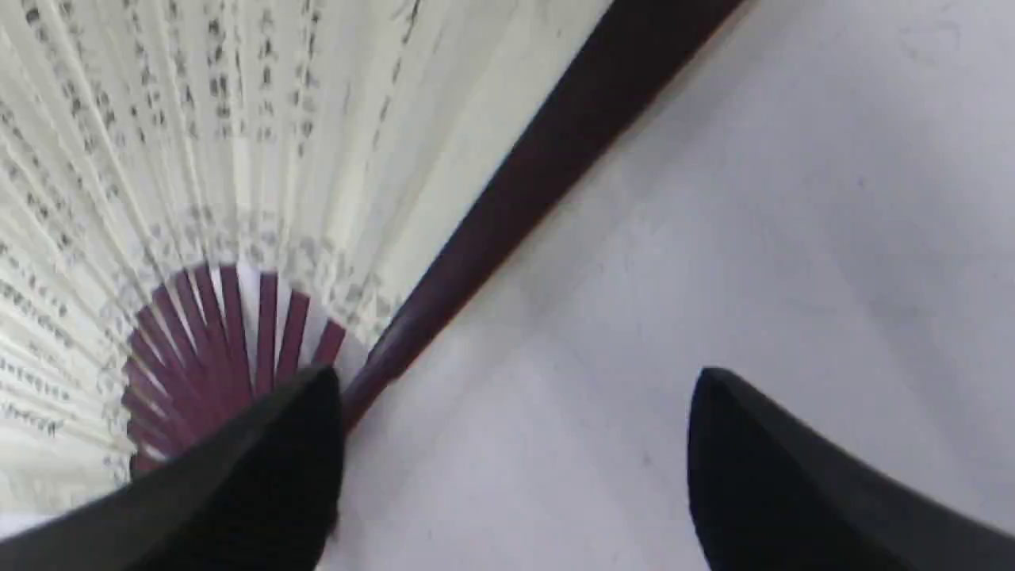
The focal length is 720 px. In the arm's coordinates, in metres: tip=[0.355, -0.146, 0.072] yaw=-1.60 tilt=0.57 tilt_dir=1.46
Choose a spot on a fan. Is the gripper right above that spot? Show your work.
Fan: at (255, 143)
Where the gripper would land: (684, 280)
Error right in the picture ≈ -0.162 m
Error up in the picture ≈ 0.021 m
Picture right, in the arm's axes = (cos(yaw), sin(yaw)) = (cos(-1.60), sin(-1.60)) = (-0.029, -1.000)
Picture up, in the arm's axes = (-sin(yaw), cos(yaw)) = (1.000, -0.029)
Move = error right * picture right + error up * picture up = -0.162 * (-0.029, -1.000) + 0.021 * (1.000, -0.029) = (0.026, 0.161) m
Target = tip + move = (0.355, -0.146) + (0.026, 0.161) = (0.381, 0.015) m
Length of the move = sqrt(0.026^2 + 0.161^2) = 0.163 m
Lined up (within 0.02 m)? 0.163 >= 0.02, so no
